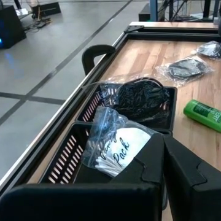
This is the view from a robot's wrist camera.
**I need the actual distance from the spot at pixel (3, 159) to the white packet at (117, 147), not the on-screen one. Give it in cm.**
162.6 centimetres

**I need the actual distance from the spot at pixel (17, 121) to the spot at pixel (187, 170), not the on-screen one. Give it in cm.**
213.8 centimetres

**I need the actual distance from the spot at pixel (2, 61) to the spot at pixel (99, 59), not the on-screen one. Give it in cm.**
311.2 centimetres

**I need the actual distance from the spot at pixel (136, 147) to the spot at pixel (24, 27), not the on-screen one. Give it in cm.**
473.1 centimetres

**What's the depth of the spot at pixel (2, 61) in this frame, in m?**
3.229 metres

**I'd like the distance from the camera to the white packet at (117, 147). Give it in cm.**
28.6 centimetres

